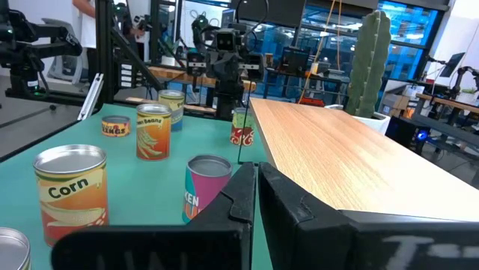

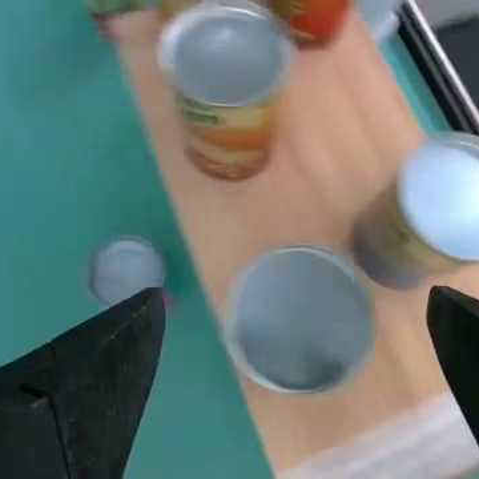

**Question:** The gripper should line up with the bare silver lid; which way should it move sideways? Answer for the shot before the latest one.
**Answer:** Left.

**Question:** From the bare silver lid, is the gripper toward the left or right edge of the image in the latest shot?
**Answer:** Left.

